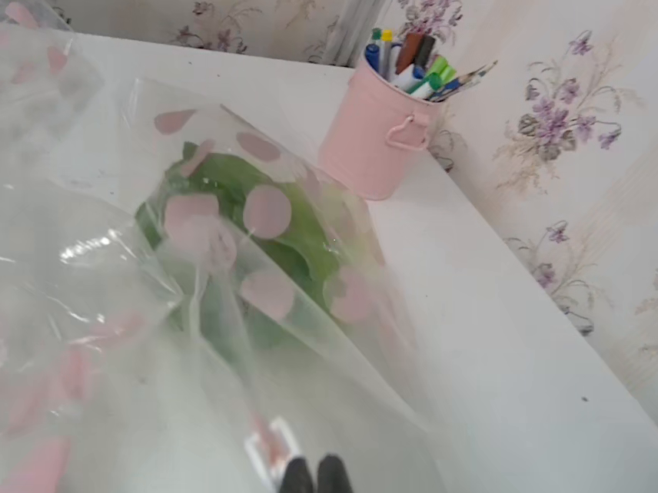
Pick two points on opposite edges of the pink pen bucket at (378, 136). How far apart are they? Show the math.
Physical size: about 8.5 cm
Edges: (336, 114), (414, 157)
Apparent size = sqrt((414 - 336)^2 + (157 - 114)^2) = 89 px
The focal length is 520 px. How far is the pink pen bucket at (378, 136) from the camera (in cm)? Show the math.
Depth = focal length * physical size / apparent size = 520 * 8.5 / 89 = 49.7 cm
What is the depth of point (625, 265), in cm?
51.2
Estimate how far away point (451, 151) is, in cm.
66.7
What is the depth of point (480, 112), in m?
0.63
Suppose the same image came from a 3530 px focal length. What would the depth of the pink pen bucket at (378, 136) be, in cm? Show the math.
Depth = focal length * physical size / apparent size = 3530 * 8.5 / 89 = 337.1 cm
